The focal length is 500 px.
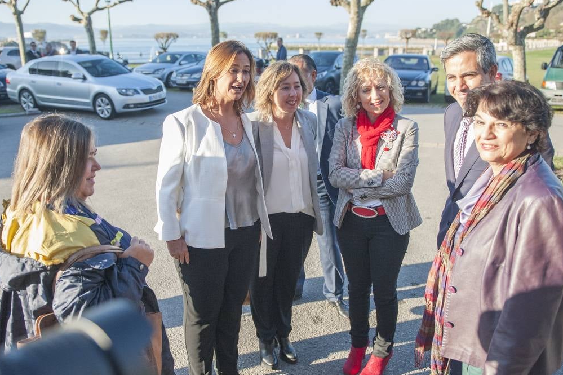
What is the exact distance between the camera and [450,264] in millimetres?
2305

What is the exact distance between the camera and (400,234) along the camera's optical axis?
121 inches

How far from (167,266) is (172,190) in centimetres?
219

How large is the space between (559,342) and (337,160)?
164cm

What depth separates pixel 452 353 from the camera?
2.19 m

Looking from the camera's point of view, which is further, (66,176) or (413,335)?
(413,335)

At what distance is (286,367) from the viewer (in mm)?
3358

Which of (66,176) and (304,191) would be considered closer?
(66,176)

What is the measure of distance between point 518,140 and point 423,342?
1178 mm

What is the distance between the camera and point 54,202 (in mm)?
1870

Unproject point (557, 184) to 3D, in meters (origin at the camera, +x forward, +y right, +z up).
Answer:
(1.90, 1.02, 0.01)

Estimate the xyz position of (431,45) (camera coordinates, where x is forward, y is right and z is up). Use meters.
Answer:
(62.03, 18.41, 17.44)

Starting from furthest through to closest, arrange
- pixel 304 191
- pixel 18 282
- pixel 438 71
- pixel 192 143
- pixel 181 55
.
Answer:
pixel 181 55 → pixel 438 71 → pixel 304 191 → pixel 192 143 → pixel 18 282

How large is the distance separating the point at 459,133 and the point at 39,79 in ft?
44.6

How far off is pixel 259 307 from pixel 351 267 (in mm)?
685

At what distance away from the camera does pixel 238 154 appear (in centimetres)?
290

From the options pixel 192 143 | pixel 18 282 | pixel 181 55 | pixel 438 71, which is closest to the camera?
pixel 18 282

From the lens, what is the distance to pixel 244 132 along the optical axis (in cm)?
303

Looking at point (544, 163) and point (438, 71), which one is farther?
point (438, 71)

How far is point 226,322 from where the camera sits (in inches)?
117

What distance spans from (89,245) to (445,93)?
1731cm

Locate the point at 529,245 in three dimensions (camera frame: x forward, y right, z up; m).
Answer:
(1.82, 0.89, -0.21)

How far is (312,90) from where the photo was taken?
4.35 meters
